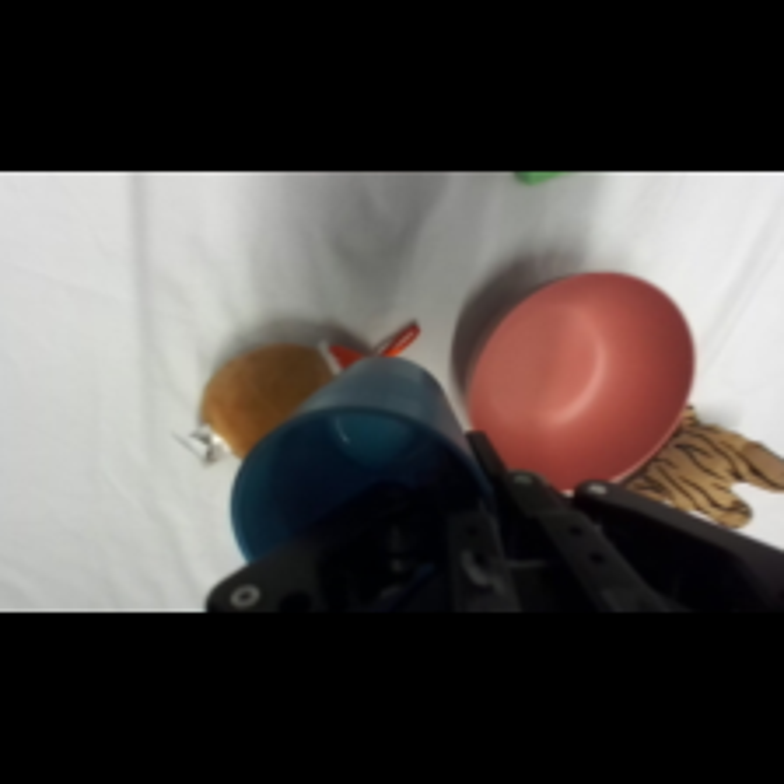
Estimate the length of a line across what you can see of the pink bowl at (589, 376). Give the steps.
Physical size ~ 16.4 cm
Edge pixels: (515, 310), (653, 449)
Size in the image = sqrt((653 - 515)**2 + (449 - 310)**2) = 196 px
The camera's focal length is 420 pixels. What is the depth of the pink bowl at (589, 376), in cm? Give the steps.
Distance = focal length * physical size / size in the image = 420 * 16.4 / 196 = 35.1 cm
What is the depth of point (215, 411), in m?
0.282
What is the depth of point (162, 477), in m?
0.372
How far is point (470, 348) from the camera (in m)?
0.358
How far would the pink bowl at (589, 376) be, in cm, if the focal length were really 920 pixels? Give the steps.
Distance = focal length * physical size / size in the image = 920 * 16.4 / 196 = 77.0 cm
